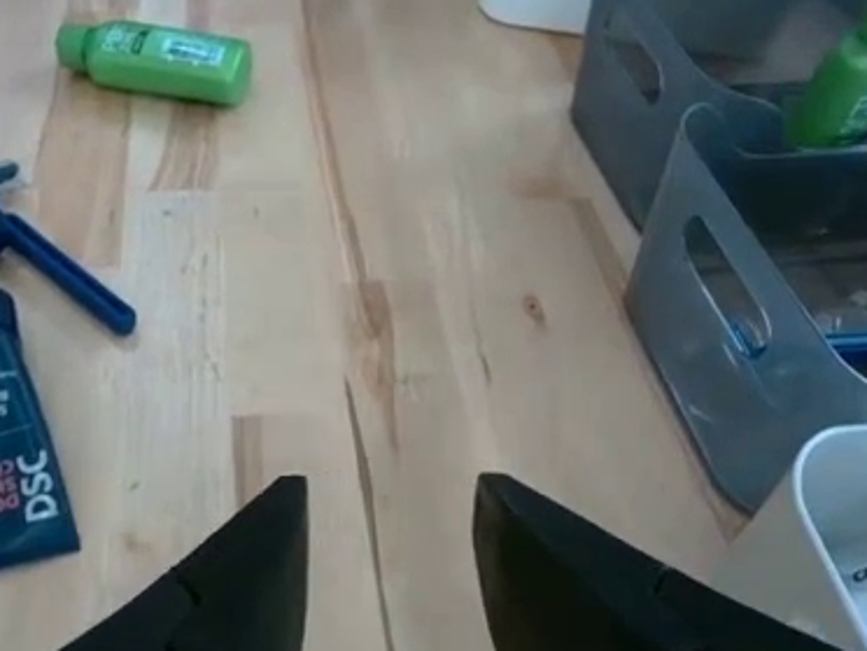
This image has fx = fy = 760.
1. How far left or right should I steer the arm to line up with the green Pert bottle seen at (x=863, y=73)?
Right 202 mm
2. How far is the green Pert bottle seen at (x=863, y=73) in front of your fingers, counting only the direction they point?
233 mm
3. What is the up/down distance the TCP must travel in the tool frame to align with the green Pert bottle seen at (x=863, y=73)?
Up 68 mm
